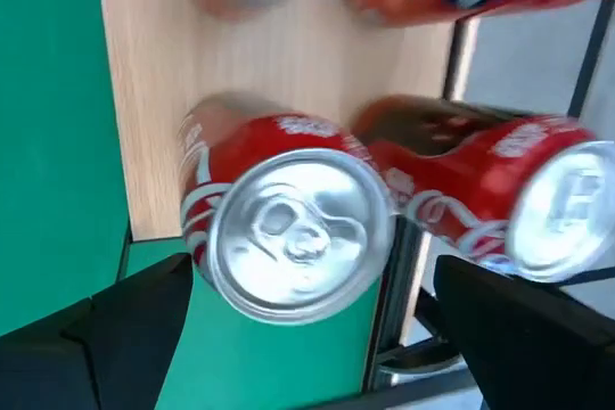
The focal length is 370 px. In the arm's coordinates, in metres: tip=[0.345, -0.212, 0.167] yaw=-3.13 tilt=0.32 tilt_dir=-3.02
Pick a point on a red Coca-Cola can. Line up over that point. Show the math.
Red Coca-Cola can: at (300, 232)
Spot straight below the gripper: (315, 268)
Offset right in the image ~ -0.005 m
Offset up in the image ~ 0.012 m
Image right, in the arm's axes = (cos(yaw), sin(yaw)) = (cos(-3.13), sin(-3.13)) = (-1.000, -0.012)
Image up, in the arm's axes = (-sin(yaw), cos(yaw)) = (0.012, -1.000)
Move = offset right * image right + offset up * image up = -0.005 * (-1.000, -0.012) + 0.012 * (0.012, -1.000) = (0.005, -0.012) m
New position = tip + move = (0.345, -0.212) + (0.005, -0.012) = (0.350, -0.224) m
Distance to move = sqrt(0.005**2 + (-0.012)**2) = 0.013 m
Lined up before the move (within 0.02 m)? 0.013 < 0.02, so yes
